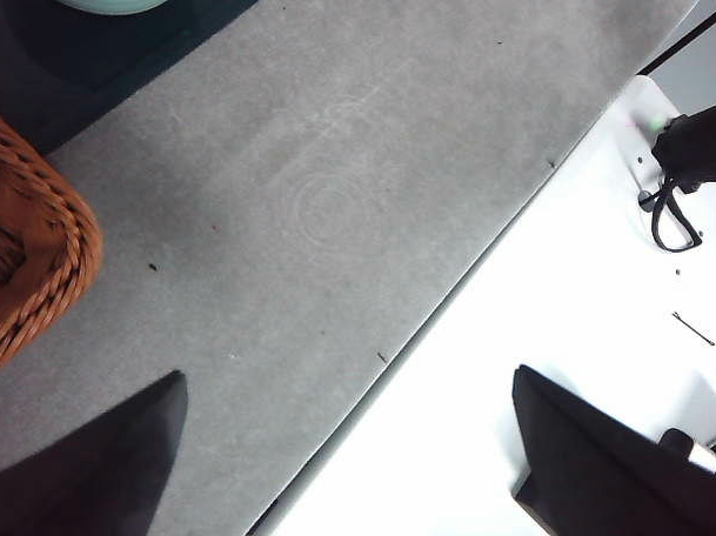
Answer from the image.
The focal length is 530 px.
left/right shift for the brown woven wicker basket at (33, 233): left: 16 centimetres
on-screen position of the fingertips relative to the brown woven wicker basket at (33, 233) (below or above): below
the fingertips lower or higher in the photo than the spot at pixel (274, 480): higher
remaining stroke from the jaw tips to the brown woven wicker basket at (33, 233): 15 centimetres
